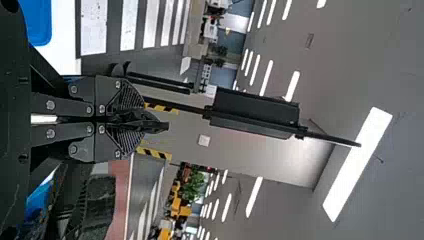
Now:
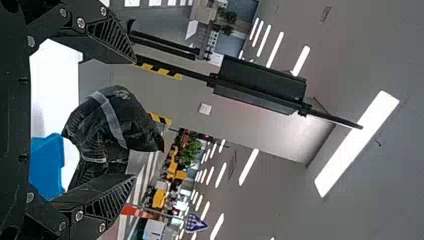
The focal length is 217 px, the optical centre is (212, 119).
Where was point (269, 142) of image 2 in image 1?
[271, 169]
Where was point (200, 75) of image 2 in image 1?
[195, 108]
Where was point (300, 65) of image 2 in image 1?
[292, 90]
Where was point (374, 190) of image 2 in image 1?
[385, 210]
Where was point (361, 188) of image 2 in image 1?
[371, 209]
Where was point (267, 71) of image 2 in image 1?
[260, 99]
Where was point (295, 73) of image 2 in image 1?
[288, 98]
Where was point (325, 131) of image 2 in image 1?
[325, 152]
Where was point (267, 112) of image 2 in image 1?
[265, 139]
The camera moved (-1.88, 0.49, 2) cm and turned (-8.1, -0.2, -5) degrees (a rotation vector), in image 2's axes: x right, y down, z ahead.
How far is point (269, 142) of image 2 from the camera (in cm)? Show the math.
Match in image 1: (271, 169)
Lens distortion: small
Corrected for the turn = (271, 169) rotated by (8.1, 0.2, 5) degrees = (267, 142)
Parallax in x = 267 - 269 = -2 px, too small to triangulate
Depth ≈ 275.8 cm
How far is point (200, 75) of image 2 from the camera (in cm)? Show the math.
Match in image 1: (195, 108)
Lens distortion: small
Corrected for the turn = (195, 108) rotated by (8.1, 0.2, 5) degrees = (198, 75)
Parallax in x = 198 - 200 = -2 px, too small to triangulate
Depth ≈ 166.1 cm
